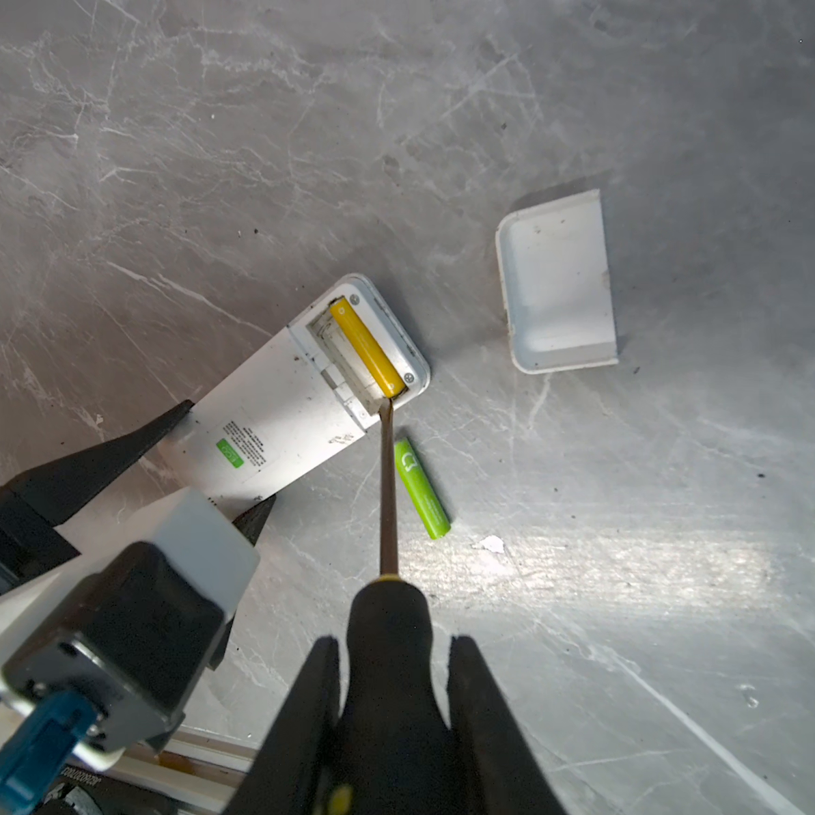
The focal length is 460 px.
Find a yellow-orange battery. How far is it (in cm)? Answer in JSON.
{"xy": [352, 326], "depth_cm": 18.5}
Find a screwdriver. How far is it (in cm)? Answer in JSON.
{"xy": [397, 775], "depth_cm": 6.3}
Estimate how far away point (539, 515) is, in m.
0.19
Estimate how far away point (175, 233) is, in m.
0.24
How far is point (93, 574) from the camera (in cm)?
11.3
